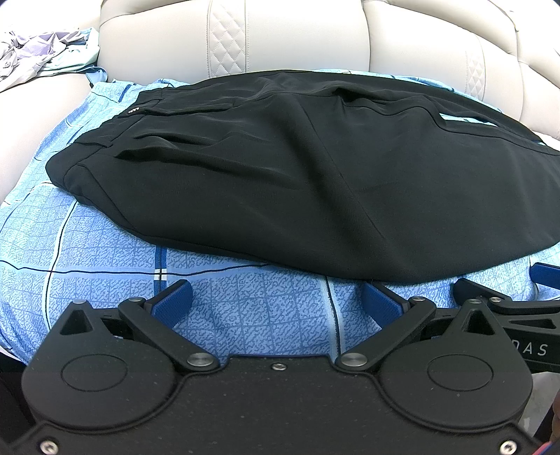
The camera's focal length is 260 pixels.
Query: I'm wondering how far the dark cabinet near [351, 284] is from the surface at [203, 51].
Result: No dark cabinet in view.
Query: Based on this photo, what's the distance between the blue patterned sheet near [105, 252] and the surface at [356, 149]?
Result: Around 243 millimeters.
